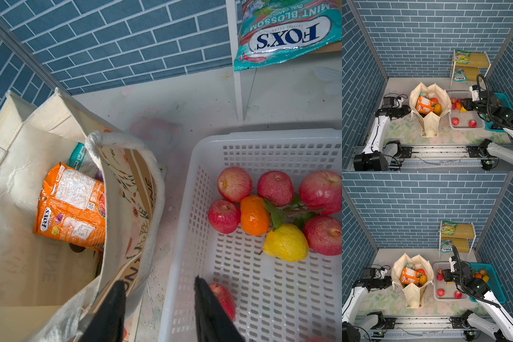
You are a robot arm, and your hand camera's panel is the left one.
How much approach distance remains between the fingertips and the white basket at pixel (x=293, y=137)? Reply in plain English.
Answer:
22.7 centimeters.
how far left or right do the fingers have to go to be in line with the white basket at pixel (x=293, y=137)
Reply in plain English.
Answer:
21.3 centimeters to the right or so.
